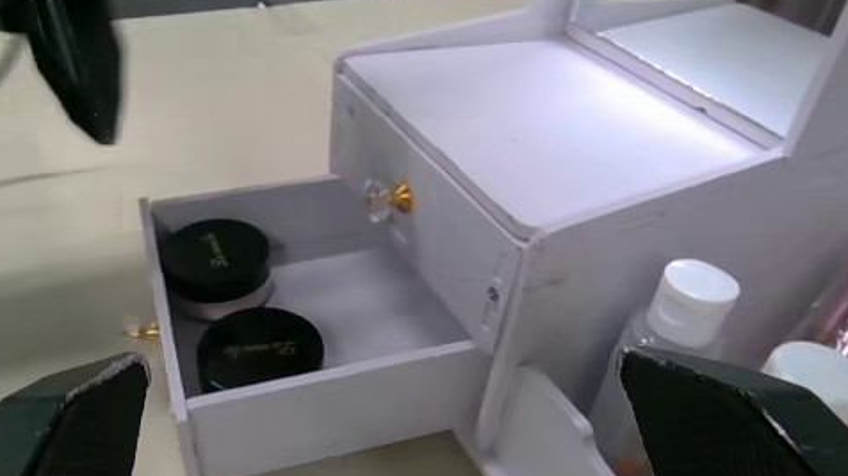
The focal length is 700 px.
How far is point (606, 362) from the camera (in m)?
0.282
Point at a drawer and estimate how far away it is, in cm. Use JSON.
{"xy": [403, 377], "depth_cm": 27.1}
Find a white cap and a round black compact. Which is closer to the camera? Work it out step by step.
White cap: pixel (697, 296), depth ≈ 21.8 cm
Round black compact: pixel (264, 343), depth ≈ 29.2 cm
Compare the depths: 21.8 < 29.2
Closer to the camera: white cap
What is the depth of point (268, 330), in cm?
29.7
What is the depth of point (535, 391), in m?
0.248
